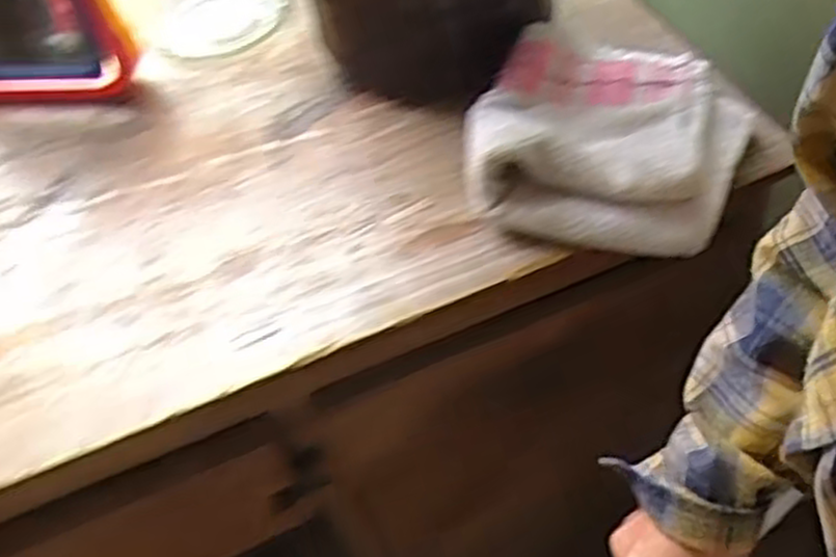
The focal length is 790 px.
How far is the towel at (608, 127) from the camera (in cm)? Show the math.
Edge pixels: (462, 139), (752, 139)
Actual size: about 20.9 cm
Size in pixels = 752 - 462 = 290 px
Distance from the camera = focal length * actual size / size in pixels = 790 * 20.9 / 290 = 56.9 cm
